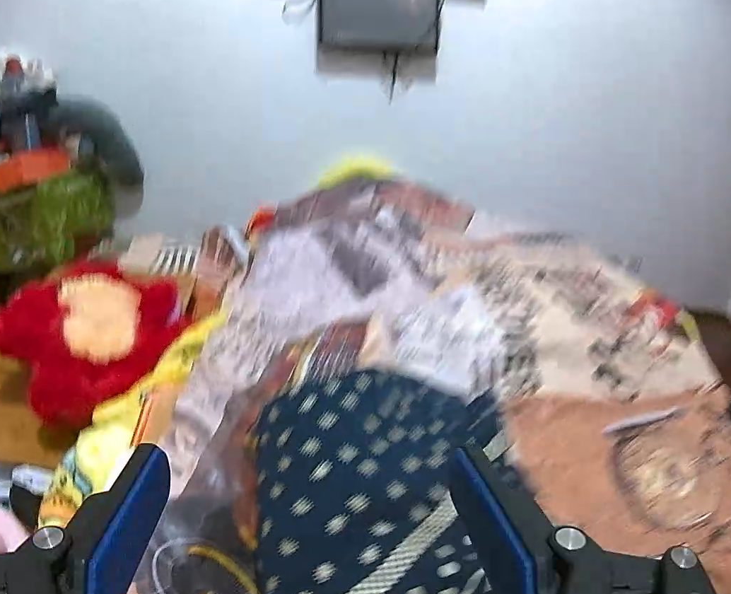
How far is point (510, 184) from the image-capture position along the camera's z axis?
1.608 meters

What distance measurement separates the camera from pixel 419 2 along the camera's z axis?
47.55 inches

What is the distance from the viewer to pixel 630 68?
1.341m

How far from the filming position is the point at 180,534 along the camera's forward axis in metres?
0.252

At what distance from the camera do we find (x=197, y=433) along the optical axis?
32.9 centimetres

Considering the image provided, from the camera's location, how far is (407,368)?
50.1 centimetres

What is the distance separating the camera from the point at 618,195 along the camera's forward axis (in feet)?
5.283

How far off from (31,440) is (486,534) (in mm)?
563

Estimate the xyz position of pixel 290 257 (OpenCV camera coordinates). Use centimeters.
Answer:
(-12.0, -6.6, 69.6)

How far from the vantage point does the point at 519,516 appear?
8.1 cm

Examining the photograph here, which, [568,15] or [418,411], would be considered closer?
[418,411]

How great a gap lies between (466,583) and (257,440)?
7.68 inches

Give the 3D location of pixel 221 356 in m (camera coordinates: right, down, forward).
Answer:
(-0.165, 0.068, 0.477)

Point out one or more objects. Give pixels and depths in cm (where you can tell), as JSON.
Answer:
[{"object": "red plush toy", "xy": [88, 332], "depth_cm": 46.6}, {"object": "navy patterned cloth", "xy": [363, 544], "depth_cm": 22.9}, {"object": "bed", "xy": [683, 517]}]

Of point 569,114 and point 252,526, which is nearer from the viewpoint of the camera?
point 252,526

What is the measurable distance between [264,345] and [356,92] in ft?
4.007

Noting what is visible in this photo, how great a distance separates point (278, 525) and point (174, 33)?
1.646 meters

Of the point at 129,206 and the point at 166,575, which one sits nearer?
the point at 166,575
